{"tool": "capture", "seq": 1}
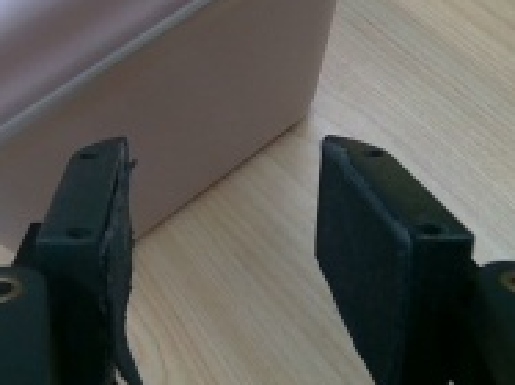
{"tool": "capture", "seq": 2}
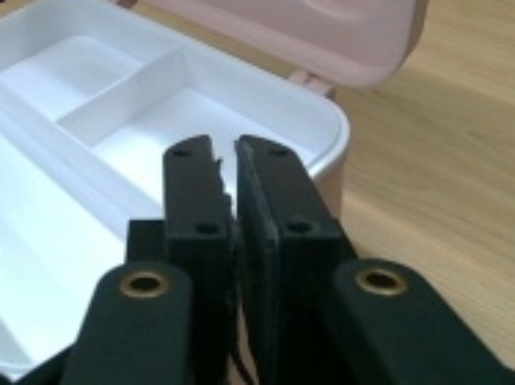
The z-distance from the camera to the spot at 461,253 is 14 inches.
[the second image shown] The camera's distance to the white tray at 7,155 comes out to 11 inches.
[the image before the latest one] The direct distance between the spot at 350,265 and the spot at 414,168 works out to 7 inches.
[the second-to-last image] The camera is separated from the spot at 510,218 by 10 inches.
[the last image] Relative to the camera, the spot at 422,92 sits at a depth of 18 inches.
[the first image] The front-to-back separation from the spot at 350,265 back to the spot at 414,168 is 7 inches.
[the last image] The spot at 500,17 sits 20 inches from the camera.
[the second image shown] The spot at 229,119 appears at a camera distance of 11 inches.
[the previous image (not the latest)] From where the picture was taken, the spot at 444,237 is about 3 inches away.
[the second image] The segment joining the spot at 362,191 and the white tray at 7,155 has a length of 8 inches.
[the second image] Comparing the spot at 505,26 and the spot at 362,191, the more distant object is the spot at 505,26.
